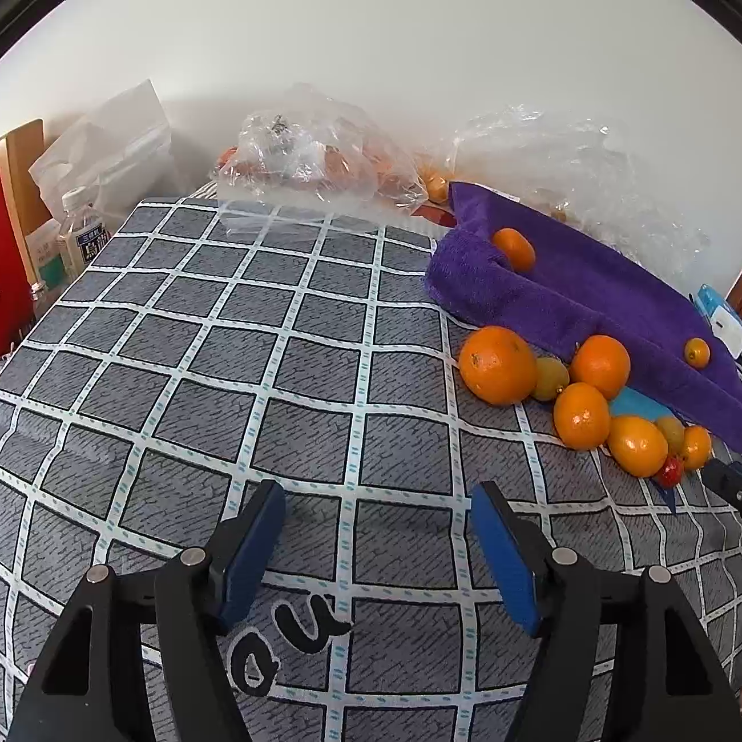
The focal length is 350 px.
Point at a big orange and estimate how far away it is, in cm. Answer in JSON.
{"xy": [496, 359], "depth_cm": 15.6}
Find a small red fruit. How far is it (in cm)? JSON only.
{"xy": [670, 472], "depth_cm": 14.8}
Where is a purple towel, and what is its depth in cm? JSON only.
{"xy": [579, 292], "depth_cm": 28.1}
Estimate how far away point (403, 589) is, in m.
0.105
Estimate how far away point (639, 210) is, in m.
0.341
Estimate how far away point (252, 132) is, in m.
0.248
